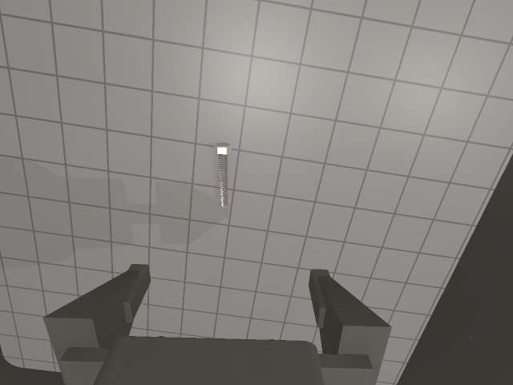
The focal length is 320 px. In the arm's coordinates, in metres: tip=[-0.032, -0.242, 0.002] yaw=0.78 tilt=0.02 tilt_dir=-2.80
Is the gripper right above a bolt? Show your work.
Bolt: at (223, 171)
Spot straight below the gripper: (240, 204)
Error right in the image ≈ -0.011 m
Error up in the image ≈ 0.026 m
Image right, in the arm's axes = (cos(yaw), sin(yaw)) = (cos(0.78), sin(0.78)) = (0.711, 0.703)
Image up, in the arm's axes = (-sin(yaw), cos(yaw)) = (-0.703, 0.711)
Move = error right * image right + error up * image up = -0.011 * (0.711, 0.703) + 0.026 * (-0.703, 0.711) = (-0.026, 0.011) m
Goal = tip + move = (-0.032, -0.242) + (-0.026, 0.011) = (-0.058, -0.231) m
Length of the move = sqrt((-0.026)^2 + 0.011^2) = 0.028 m
Lined up (within 0.02 m)? 0.028 >= 0.02, so no
